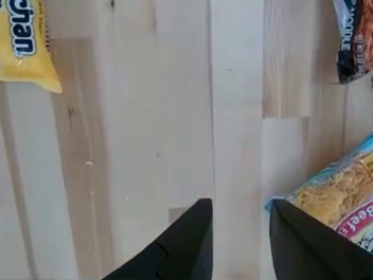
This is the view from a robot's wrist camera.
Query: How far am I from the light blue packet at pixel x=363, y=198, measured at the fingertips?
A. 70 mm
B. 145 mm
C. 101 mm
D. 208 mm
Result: D. 208 mm
